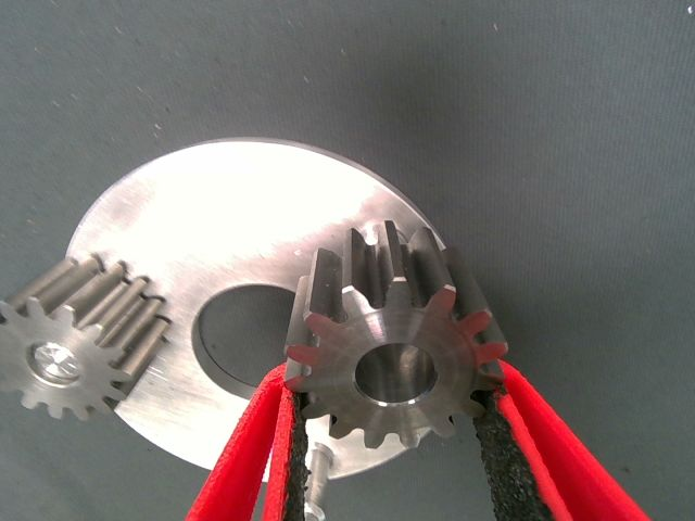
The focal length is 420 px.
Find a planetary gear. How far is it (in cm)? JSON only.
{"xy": [394, 335], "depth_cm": 7.6}
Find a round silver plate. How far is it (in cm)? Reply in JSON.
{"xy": [215, 217], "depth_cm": 12.0}
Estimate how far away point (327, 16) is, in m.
0.105
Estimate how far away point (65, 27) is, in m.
0.108
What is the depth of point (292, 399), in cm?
8.0
